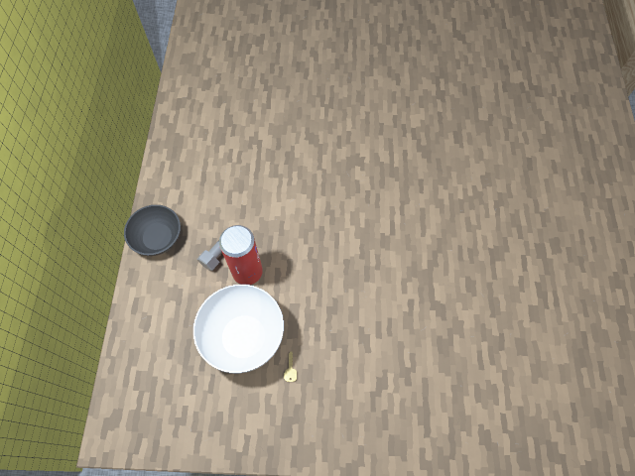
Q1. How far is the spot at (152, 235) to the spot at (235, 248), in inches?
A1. 9.1

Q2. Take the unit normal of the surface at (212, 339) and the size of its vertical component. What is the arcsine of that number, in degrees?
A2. 42

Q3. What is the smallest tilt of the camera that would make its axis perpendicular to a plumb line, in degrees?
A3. 65

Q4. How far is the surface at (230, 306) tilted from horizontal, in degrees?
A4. 50

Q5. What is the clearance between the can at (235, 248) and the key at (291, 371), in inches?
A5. 5.2

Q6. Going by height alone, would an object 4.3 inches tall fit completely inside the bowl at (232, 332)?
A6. Nope

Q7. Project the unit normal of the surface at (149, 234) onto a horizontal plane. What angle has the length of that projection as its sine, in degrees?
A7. 1

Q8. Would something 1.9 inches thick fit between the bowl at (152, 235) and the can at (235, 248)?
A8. Yep

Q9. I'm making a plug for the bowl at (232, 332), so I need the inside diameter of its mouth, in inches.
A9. 5.3

